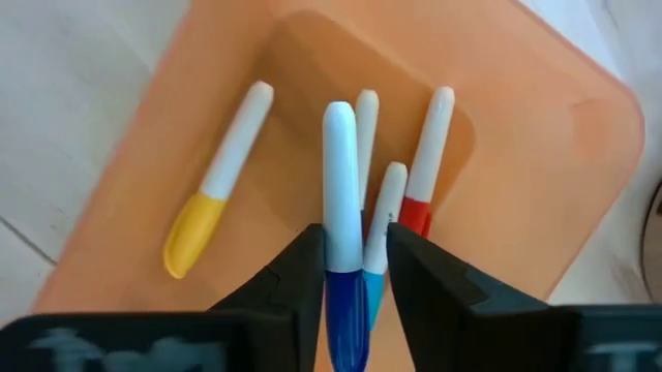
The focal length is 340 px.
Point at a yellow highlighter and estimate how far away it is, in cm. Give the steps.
Location: (199, 217)
Opposite edges: (171, 273), (265, 83)
Span in the image = √((265 - 171)² + (273 - 83)²) = 212 px
Physical span ≈ 8.9 cm
Depth = focal length × physical span / span in the image = 340 × 8.9 / 212 = 14.3 cm
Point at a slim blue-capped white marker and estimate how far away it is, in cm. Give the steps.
Location: (348, 330)
Opposite edges: (325, 237), (361, 236)
Span in the image = √((361 - 325)² + (237 - 236)²) = 36 px
Physical span ≈ 1.1 cm
Depth = focal length × physical span / span in the image = 340 × 1.1 / 36 = 10.4 cm
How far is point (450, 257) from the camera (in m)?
0.080
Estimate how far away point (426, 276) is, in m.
0.074
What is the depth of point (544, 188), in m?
0.176
